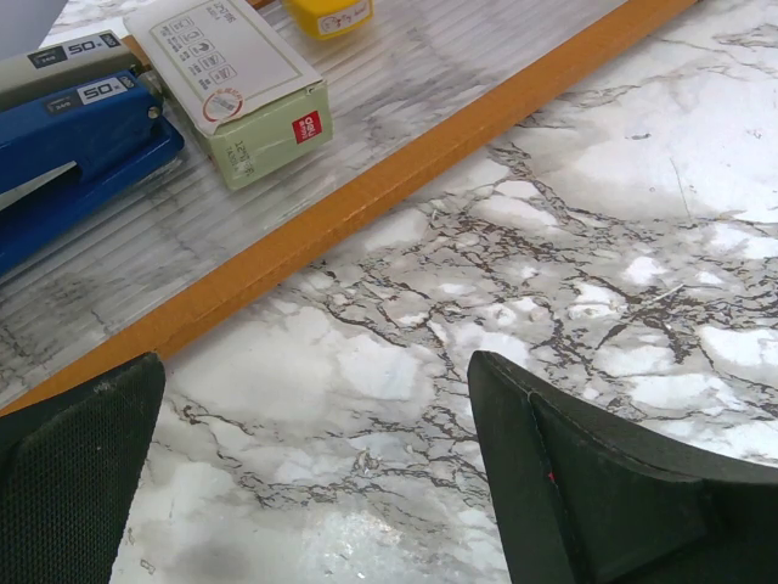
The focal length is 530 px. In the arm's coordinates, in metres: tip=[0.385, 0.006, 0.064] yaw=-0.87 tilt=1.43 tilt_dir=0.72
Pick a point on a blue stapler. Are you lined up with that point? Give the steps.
Blue stapler: pixel (39, 159)
Going straight down, the gripper lands at: (339, 422)
Error right in the picture ≈ -0.120 m
Error up in the picture ≈ 0.104 m
Picture right, in the arm's axes = (cos(yaw), sin(yaw)) = (cos(-0.87), sin(-0.87)) = (0.645, -0.764)
Picture up, in the arm's axes = (-sin(yaw), cos(yaw)) = (0.764, 0.645)
Move = error right * picture right + error up * picture up = -0.120 * (0.645, -0.764) + 0.104 * (0.764, 0.645) = (0.002, 0.159) m
Target = tip + move = (0.385, 0.006) + (0.002, 0.159) = (0.387, 0.165) m
Length of the move = sqrt(0.002^2 + 0.159^2) = 0.159 m
Lined up (within 0.02 m)? 0.159 >= 0.02, so no
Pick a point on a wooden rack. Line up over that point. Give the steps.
Wooden rack: pixel (366, 195)
Going straight down, the gripper lands at: (339, 422)
Error right in the picture ≈ 0.015 m
Error up in the picture ≈ 0.091 m
Picture right, in the arm's axes = (cos(yaw), sin(yaw)) = (cos(-0.87), sin(-0.87)) = (0.645, -0.764)
Picture up, in the arm's axes = (-sin(yaw), cos(yaw)) = (0.764, 0.645)
Move = error right * picture right + error up * picture up = 0.015 * (0.645, -0.764) + 0.091 * (0.764, 0.645) = (0.079, 0.047) m
Target = tip + move = (0.385, 0.006) + (0.079, 0.047) = (0.464, 0.053) m
Length of the move = sqrt(0.079^2 + 0.047^2) = 0.092 m
Lined up already (within 0.02 m)? 0.092 >= 0.02, so no
